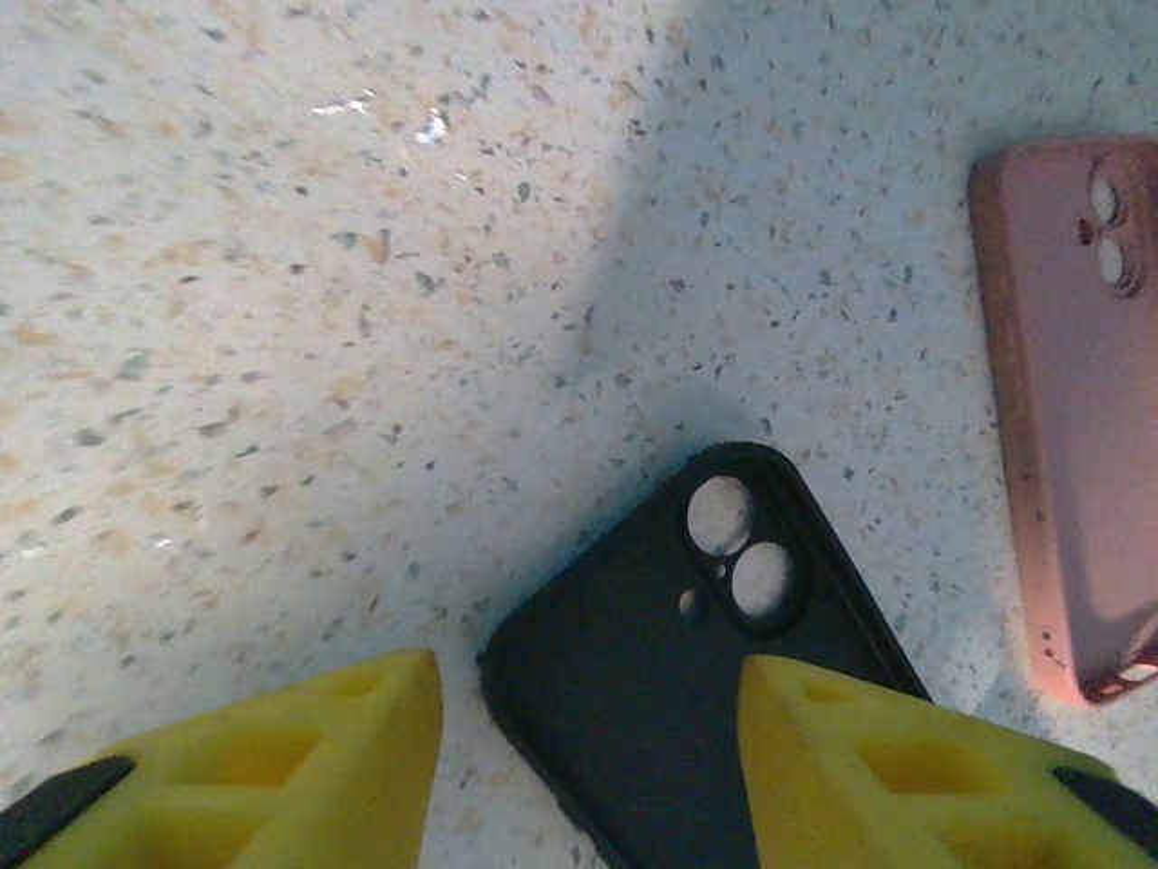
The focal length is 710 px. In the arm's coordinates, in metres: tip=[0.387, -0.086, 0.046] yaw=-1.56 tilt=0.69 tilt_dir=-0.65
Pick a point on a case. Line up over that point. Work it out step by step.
Case: at (688, 668)
Spot straight below the gripper: (501, 638)
Error right in the image ≈ 0.038 m
Error up in the image ≈ -0.009 m
Image right, in the arm's axes = (cos(yaw), sin(yaw)) = (cos(-1.56), sin(-1.56)) = (0.011, -1.000)
Image up, in the arm's axes = (-sin(yaw), cos(yaw)) = (1.000, 0.011)
Move = error right × image right + error up × image up = 0.038 × (0.011, -1.000) + (-0.009) × (1.000, 0.011) = (-0.009, -0.038) m
Goal = tip + move = (0.387, -0.086) + (-0.009, -0.038) = (0.378, -0.124) m
Length of the move = √((-0.009)² + (-0.038)²) = 0.039 m
Already lined up (within 0.02 m)? 0.039 ≥ 0.02, so no
